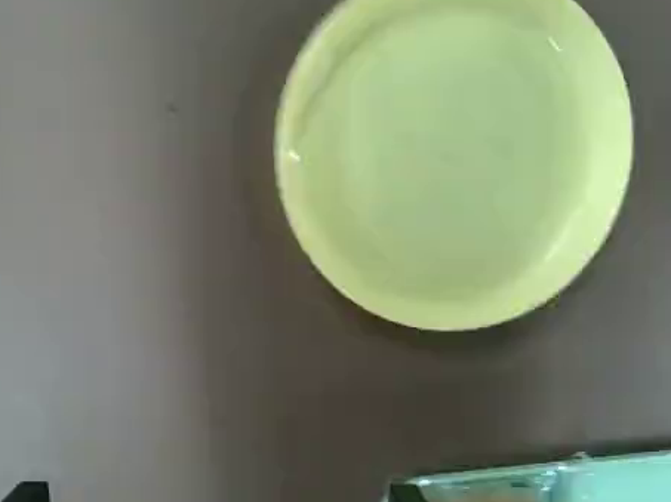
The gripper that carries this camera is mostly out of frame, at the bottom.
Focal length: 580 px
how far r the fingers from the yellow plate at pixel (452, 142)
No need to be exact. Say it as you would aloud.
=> Nine inches
